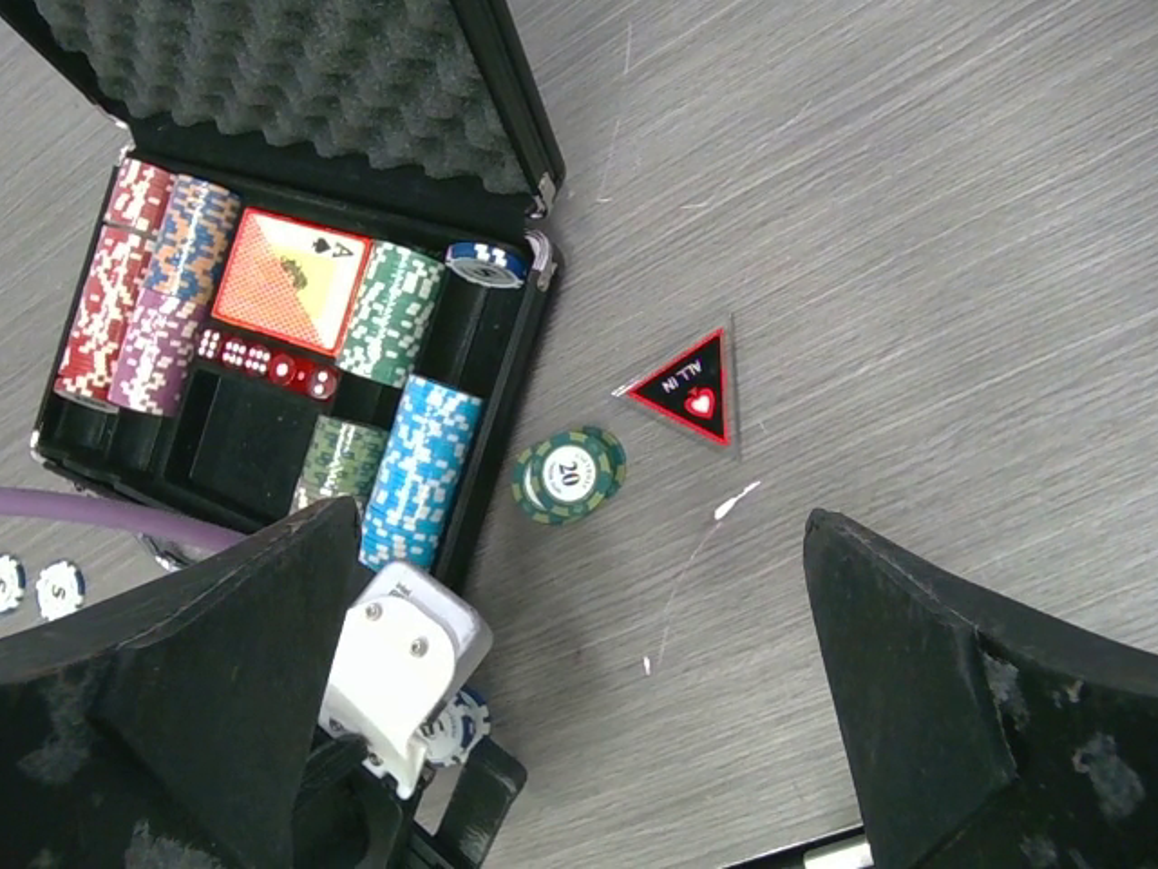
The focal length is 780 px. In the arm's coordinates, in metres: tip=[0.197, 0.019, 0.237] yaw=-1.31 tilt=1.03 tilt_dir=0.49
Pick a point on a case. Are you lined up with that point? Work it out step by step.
Case: at (348, 107)
Where the gripper would land, going straight down: (753, 524)
Gap right in the image ≈ -0.171 m
Gap up in the image ≈ 0.190 m
Image right, in the arm's axes = (cos(yaw), sin(yaw)) = (cos(-1.31), sin(-1.31)) = (0.258, -0.966)
Image up, in the arm's axes = (-sin(yaw), cos(yaw)) = (0.966, 0.258)
Move = gap right · image right + gap up · image up = -0.171 · (0.258, -0.966) + 0.190 · (0.966, 0.258) = (0.139, 0.214) m
New position = tip + move = (0.197, 0.019) + (0.139, 0.214) = (0.336, 0.233) m
Distance to move = √(0.139² + 0.214²) = 0.255 m
Lined up (within 0.02 m)? 0.255 ≥ 0.02, so no
